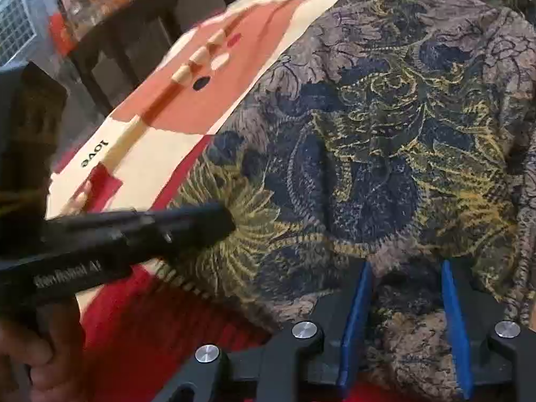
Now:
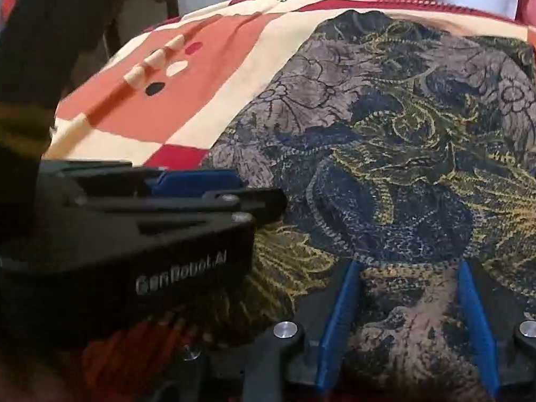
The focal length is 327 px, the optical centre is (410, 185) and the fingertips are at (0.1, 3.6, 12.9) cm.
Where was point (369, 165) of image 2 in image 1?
[340, 141]
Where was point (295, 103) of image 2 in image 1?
[296, 66]
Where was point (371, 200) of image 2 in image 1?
[334, 177]
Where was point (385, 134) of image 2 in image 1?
[364, 98]
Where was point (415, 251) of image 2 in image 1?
[359, 230]
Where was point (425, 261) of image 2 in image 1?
[363, 240]
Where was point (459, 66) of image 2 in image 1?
[455, 25]
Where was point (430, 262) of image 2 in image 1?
[367, 241]
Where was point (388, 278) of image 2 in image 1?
[333, 253]
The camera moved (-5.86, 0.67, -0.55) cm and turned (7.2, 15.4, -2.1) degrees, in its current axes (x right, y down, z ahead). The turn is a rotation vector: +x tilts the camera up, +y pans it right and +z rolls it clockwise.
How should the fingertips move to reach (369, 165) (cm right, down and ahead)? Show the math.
Same point in image 1: (340, 141)
Lens distortion: small
Corrected for the turn = (340, 141) rotated by (-7.2, -15.4, 2.1) degrees = (242, 176)
Shift in x = 242 − 369 = -127 px
Pixels from centre = 242 − 410 = -168 px
Depth = (focal length × move right − pixels from centre × move ahead) / shift = (327 × (-5.86) − (-168) × (-0.55)) / (-127) = (-1916.22 − 92.4) / (-127) = -2008.62 / (-127) = 15.8 cm
Right of the camera = (x − centre x) × depth / focal length = (369 − 410) × 15.8 / 327 = -2.0 cm
Down from the camera = (y − centre y) × depth / focal length = (165 − 185) × 15.8 / 327 = -1.0 cm
Offset = (right, down, depth) − fingertips = (-2.0, -1.0, 15.8) − (0.1, 3.6, 12.9) = (-2.1, -4.6, 2.9) cm
Would the fingertips close on that exact spot? no
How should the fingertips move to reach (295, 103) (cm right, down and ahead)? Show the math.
Same point in image 1: (296, 66)
Lens distortion: significant, but it mostly cancels in the depth
Corrected for the turn = (296, 66) rotated by (-7.2, -15.4, 2.1) degrees = (196, 92)
Shift in x = 196 − 295 = -99 px
Pixels from centre = 196 − 410 = -214 px
Depth = (focal length × move right − pixels from centre × move ahead) / shift = (327 × (-5.86) − (-214) × (-0.55)) / (-99) = (-1916.22 − 117.7) / (-99) = -2033.92 / (-99) = 20.5 cm
Right of the camera ≈ -7.7 cm
Down from the camera ≈ -5.5 cm
Offset = (right, down, depth) − fingertips = (-7.7, -5.5, 20.5) − (0.1, 3.6, 12.9) = (-7.8, -9.1, 7.6) cm
Would the fingertips close on that exact spot? no
